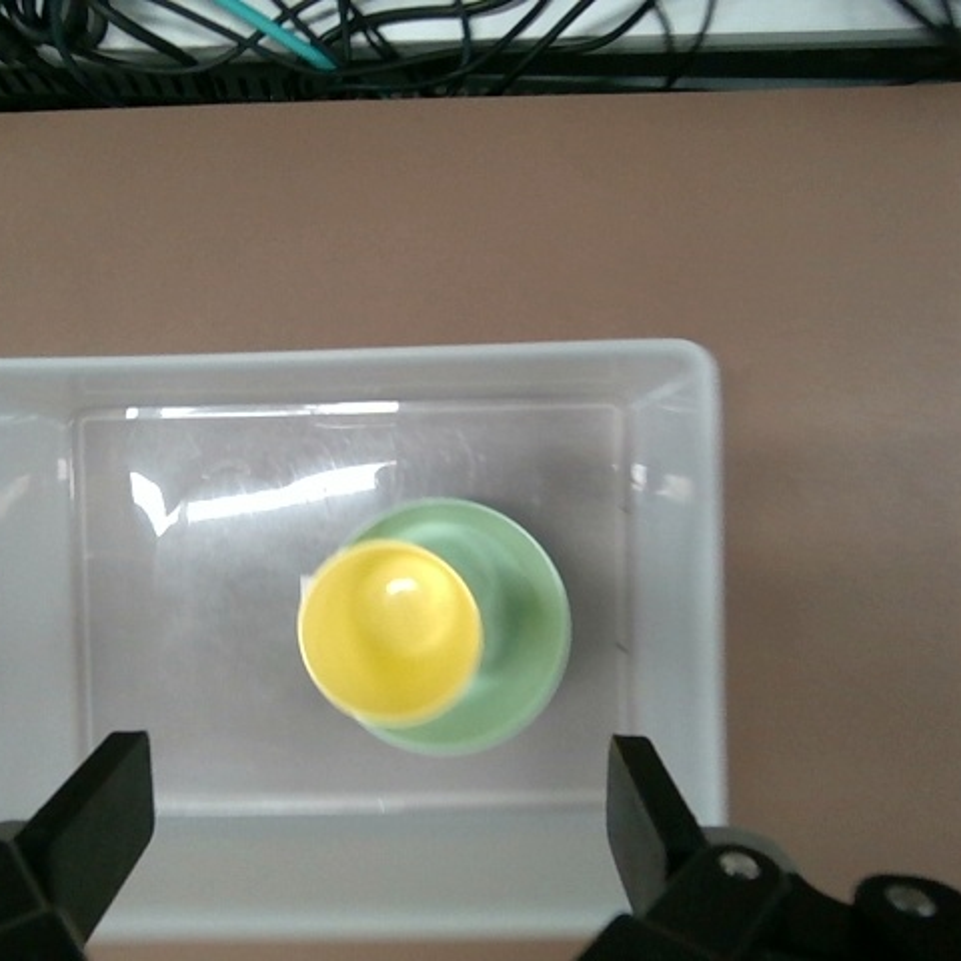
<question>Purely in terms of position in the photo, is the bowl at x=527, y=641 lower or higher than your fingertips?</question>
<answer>The bowl at x=527, y=641 is higher in the photo.</answer>
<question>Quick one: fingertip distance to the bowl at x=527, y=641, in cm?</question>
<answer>About 21.7 cm from the bowl at x=527, y=641.</answer>
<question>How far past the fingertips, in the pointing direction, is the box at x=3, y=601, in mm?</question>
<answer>It's 191 mm.</answer>
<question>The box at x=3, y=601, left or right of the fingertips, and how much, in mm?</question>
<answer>186 mm to the left or so.</answer>
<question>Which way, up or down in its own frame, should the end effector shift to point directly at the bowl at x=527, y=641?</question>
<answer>It's down.</answer>
